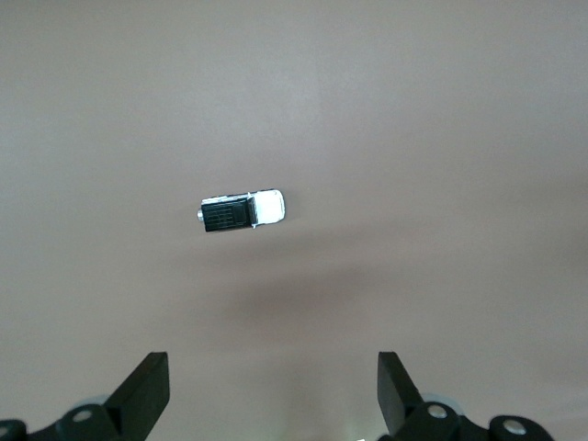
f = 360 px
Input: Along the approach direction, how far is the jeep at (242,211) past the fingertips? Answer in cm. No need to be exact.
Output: 38
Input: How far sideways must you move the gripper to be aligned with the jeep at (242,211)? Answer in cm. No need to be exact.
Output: 7 to the left
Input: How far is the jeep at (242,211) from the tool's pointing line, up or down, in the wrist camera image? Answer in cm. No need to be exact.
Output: 5 up
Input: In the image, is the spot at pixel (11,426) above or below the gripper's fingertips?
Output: below
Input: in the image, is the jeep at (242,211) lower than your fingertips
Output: no
